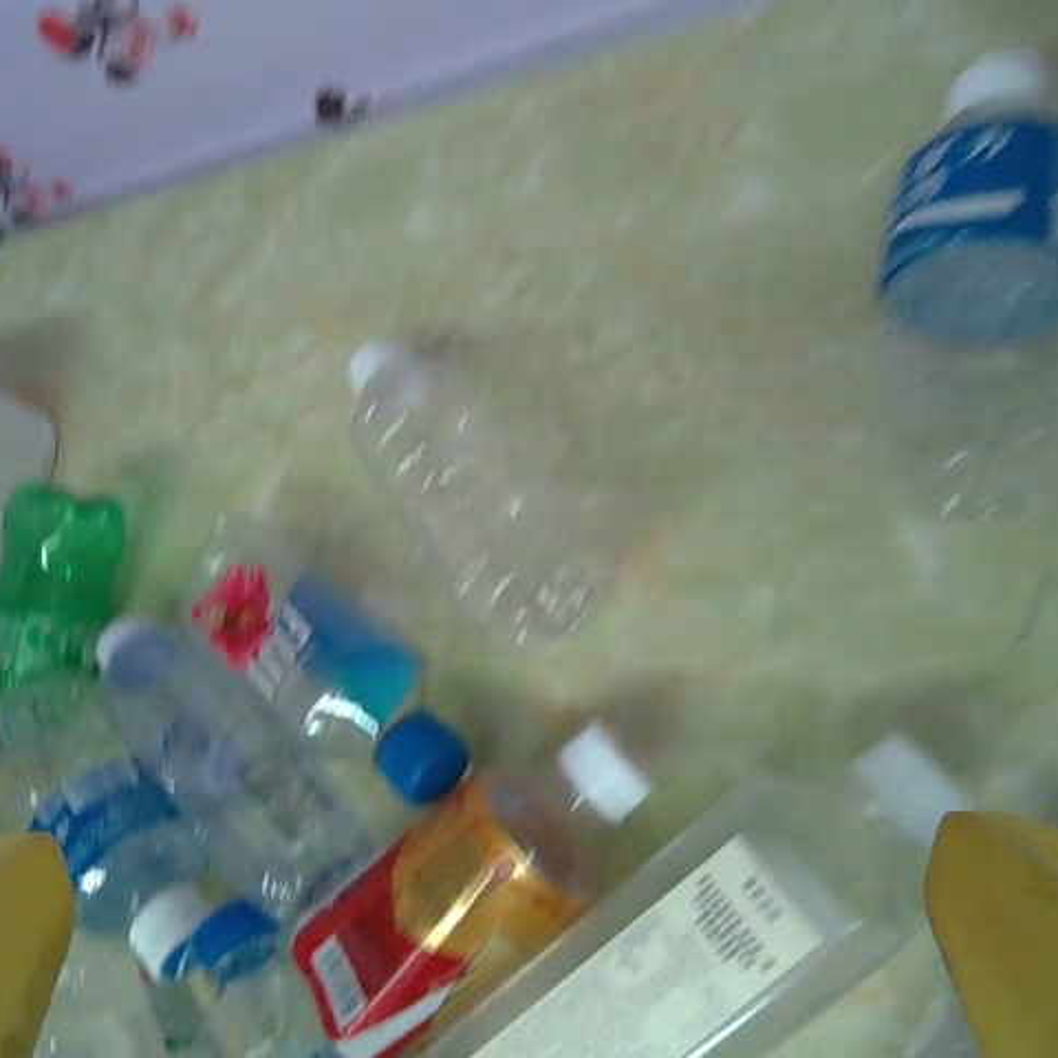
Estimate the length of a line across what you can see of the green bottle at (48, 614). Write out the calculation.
Actual span ≈ 9.4 cm
Edge pixels: (35, 678), (74, 497)
Apparent span = sqrt((74 - 35)^2 + (678 - 497)^2) = 185 px
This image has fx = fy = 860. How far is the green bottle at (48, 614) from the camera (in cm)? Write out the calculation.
Depth = focal length * actual span / apparent span = 860 * 9.4 / 185 = 43.7 cm
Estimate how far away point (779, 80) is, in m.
0.392
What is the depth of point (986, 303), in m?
0.273
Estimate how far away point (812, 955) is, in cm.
21.8
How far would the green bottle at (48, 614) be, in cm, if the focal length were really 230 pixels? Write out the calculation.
Depth = focal length * actual span / apparent span = 230 * 9.4 / 185 = 11.7 cm
